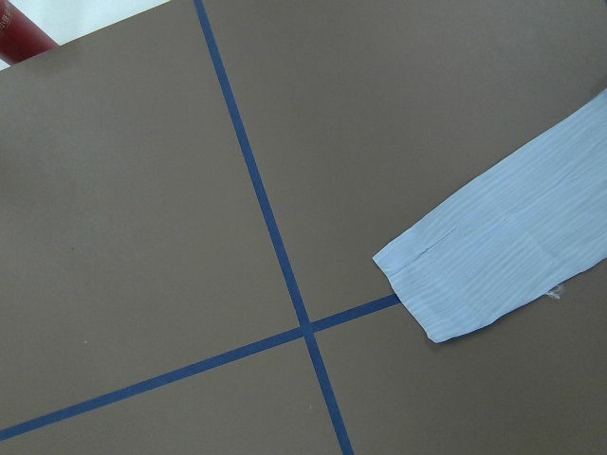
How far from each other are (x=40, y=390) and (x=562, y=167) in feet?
1.85

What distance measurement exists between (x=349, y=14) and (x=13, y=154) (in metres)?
0.41

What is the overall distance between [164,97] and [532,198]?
0.40 meters

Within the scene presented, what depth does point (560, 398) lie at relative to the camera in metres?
0.39

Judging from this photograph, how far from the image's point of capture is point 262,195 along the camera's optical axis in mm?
455

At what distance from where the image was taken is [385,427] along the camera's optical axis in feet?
1.33

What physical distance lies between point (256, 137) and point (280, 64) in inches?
3.37

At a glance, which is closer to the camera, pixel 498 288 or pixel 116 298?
pixel 498 288

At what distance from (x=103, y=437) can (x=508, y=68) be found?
54.7 centimetres

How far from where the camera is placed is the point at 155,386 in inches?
17.14

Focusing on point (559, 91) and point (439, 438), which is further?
point (559, 91)

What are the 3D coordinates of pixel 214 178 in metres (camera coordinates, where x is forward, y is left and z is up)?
(0.464, 0.094, 0.054)

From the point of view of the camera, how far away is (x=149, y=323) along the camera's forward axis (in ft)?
1.46

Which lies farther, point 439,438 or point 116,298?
point 116,298

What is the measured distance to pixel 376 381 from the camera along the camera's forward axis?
0.41 metres

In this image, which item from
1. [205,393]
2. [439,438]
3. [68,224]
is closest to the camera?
[439,438]

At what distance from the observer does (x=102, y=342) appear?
1.472 ft

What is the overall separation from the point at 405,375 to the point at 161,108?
1.232 feet

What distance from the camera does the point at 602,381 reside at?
39.0 cm

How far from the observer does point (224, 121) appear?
18.65 inches

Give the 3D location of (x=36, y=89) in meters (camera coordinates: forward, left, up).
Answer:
(0.508, 0.309, 0.163)

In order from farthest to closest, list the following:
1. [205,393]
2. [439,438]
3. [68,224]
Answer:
1. [68,224]
2. [205,393]
3. [439,438]

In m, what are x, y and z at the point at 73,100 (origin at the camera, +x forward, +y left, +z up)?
(0.500, 0.262, 0.148)
